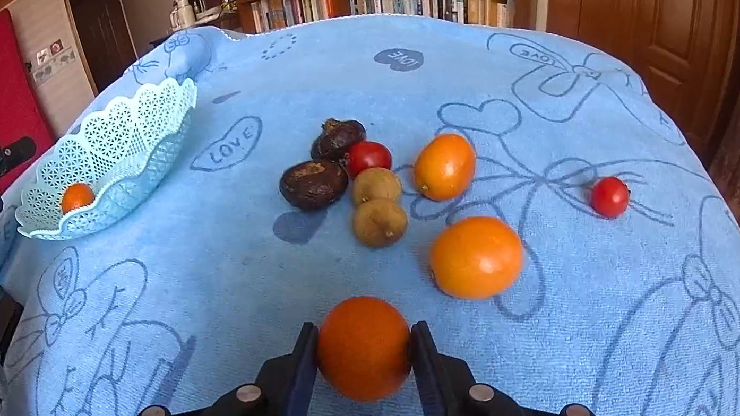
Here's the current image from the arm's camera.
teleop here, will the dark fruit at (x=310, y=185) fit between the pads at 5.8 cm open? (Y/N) Y
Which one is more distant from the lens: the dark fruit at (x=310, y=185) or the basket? the basket
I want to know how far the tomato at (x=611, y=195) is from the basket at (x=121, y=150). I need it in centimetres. about 45.4 cm
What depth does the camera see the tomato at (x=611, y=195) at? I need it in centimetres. about 16.3 cm
